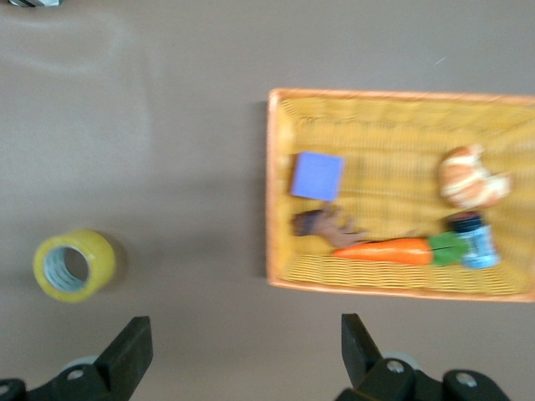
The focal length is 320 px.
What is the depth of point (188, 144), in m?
0.518
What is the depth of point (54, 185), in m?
0.536
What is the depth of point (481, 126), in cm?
47.8
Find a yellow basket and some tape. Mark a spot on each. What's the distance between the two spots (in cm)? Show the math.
Yellow basket: at (393, 137), depth ≈ 49.5 cm
Tape: at (54, 277), depth ≈ 49.4 cm
Difference in the image plane ≈ 56.4 cm
Depth difference = 49.5 - 49.4 = 0.1 cm
Total distance = sqrt(difference in the image plane^2 + depth difference^2) = sqrt(56.4^2 + 0.1^2) = 56.4 cm
